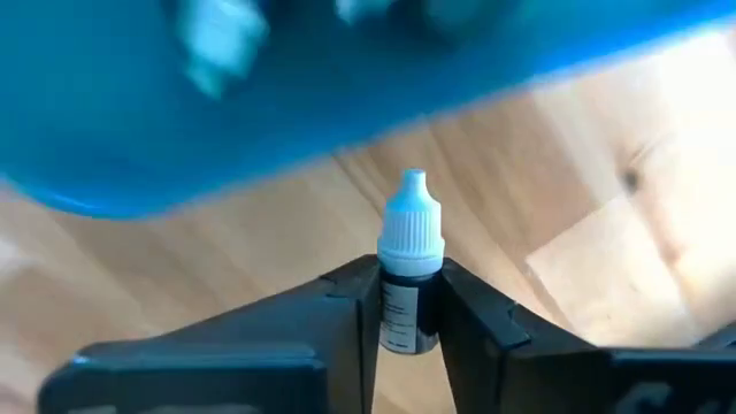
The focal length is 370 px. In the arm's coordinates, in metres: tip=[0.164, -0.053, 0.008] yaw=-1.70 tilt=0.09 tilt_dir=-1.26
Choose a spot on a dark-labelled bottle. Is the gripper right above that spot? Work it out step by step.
Dark-labelled bottle: at (409, 276)
Going straight down, the gripper lands at: (411, 271)
Offset right in the image ≈ -0.003 m
Offset up in the image ≈ 0.008 m
Image right, in the arm's axes = (cos(yaw), sin(yaw)) = (cos(-1.70), sin(-1.70)) = (-0.129, -0.992)
Image up, in the arm's axes = (-sin(yaw), cos(yaw)) = (0.992, -0.129)
Move = offset right * image right + offset up * image up = -0.003 * (-0.129, -0.992) + 0.008 * (0.992, -0.129) = (0.008, 0.002) m
Target = tip + move = (0.164, -0.053) + (0.008, 0.002) = (0.172, -0.051) m
Distance to move = sqrt(0.008^2 + 0.002^2) = 0.008 m
Lined up (within 0.02 m)? 0.008 < 0.02, so yes
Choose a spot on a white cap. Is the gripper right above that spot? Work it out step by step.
White cap: at (411, 219)
Going straight down, the gripper lands at: (411, 271)
Offset right in the image ≈ -0.003 m
Offset up in the image ≈ 0.022 m
Image right, in the arm's axes = (cos(yaw), sin(yaw)) = (cos(-1.70), sin(-1.70)) = (-0.129, -0.992)
Image up, in the arm's axes = (-sin(yaw), cos(yaw)) = (0.992, -0.129)
Move = offset right * image right + offset up * image up = -0.003 * (-0.129, -0.992) + 0.022 * (0.992, -0.129) = (0.022, 0.000) m
Target = tip + move = (0.164, -0.053) + (0.022, 0.000) = (0.186, -0.053) m
Distance to move = sqrt(0.022^2 + 0.000^2) = 0.022 m
Lined up (within 0.02 m)? 0.022 >= 0.02, so no
